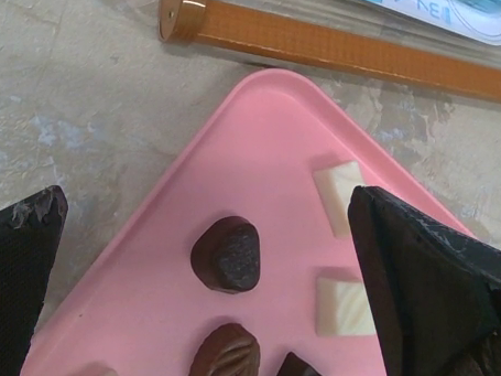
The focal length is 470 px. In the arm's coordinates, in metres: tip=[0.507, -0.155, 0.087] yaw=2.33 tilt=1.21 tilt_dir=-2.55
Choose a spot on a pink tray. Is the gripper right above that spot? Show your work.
Pink tray: at (135, 318)
Spot straight below the gripper: (162, 222)
Offset right in the picture ≈ -0.008 m
Offset up in the picture ≈ -0.039 m
Picture right, in the arm's axes = (cos(yaw), sin(yaw)) = (cos(2.33), sin(2.33)) = (-0.688, 0.725)
Picture up, in the arm's axes = (-sin(yaw), cos(yaw)) = (-0.725, -0.688)
Move = offset right * picture right + offset up * picture up = -0.008 * (-0.688, 0.725) + (-0.039) * (-0.725, -0.688) = (0.034, 0.021) m
Target = tip + move = (0.507, -0.155) + (0.034, 0.021) = (0.541, -0.134) m
Length of the move = sqrt(0.034^2 + 0.021^2) = 0.040 m
Lined up (within 0.02 m)? 0.040 >= 0.02, so no
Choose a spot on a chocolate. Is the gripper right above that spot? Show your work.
Chocolate: at (226, 250)
Spot straight below the gripper: (162, 222)
Offset right in the picture ≈ 0.024 m
Offset up in the picture ≈ -0.012 m
Picture right, in the arm's axes = (cos(yaw), sin(yaw)) = (cos(2.33), sin(2.33)) = (-0.688, 0.725)
Picture up, in the arm's axes = (-sin(yaw), cos(yaw)) = (-0.725, -0.688)
Move = offset right * picture right + offset up * picture up = 0.024 * (-0.688, 0.725) + (-0.012) * (-0.725, -0.688) = (-0.008, 0.026) m
Target = tip + move = (0.507, -0.155) + (-0.008, 0.026) = (0.499, -0.129) m
Length of the move = sqrt((-0.008)^2 + 0.026^2) = 0.027 m
Lined up (within 0.02 m)? 0.027 >= 0.02, so no
